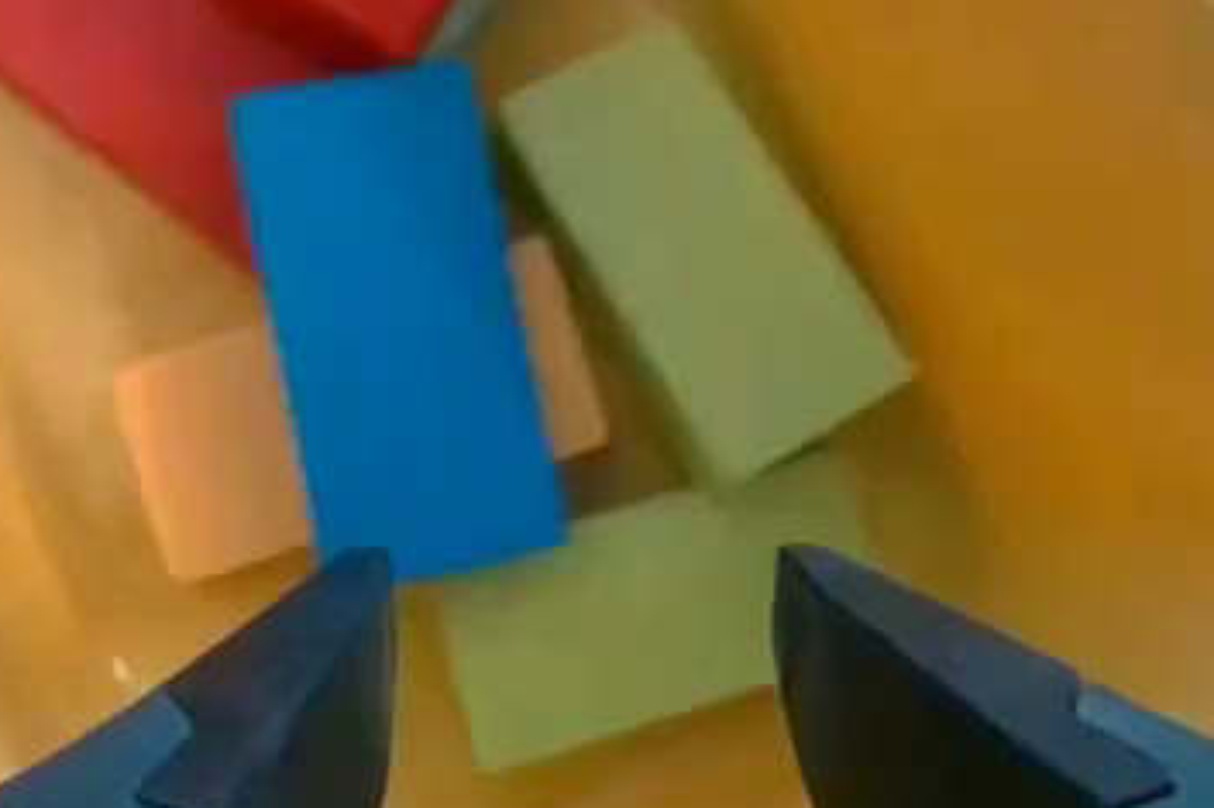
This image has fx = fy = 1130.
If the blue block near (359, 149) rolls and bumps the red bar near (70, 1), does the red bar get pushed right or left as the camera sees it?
Left.

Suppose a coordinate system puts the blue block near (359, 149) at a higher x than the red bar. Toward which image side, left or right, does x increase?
Right.

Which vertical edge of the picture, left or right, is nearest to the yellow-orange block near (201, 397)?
Left.

